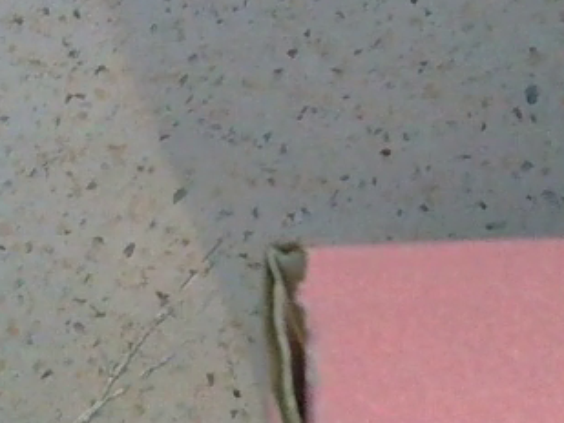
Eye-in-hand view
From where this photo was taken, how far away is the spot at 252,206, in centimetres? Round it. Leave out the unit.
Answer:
18
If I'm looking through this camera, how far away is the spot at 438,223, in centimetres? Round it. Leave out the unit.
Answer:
18
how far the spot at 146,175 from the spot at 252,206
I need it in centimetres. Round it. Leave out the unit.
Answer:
3
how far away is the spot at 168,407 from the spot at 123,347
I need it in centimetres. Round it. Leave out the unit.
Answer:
2
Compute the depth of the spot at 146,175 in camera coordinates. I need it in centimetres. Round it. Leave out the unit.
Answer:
19
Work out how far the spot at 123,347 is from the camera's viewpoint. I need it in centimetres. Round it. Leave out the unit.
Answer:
17
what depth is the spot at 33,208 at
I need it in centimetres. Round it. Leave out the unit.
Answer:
19
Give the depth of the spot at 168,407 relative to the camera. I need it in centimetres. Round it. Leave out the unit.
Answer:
17
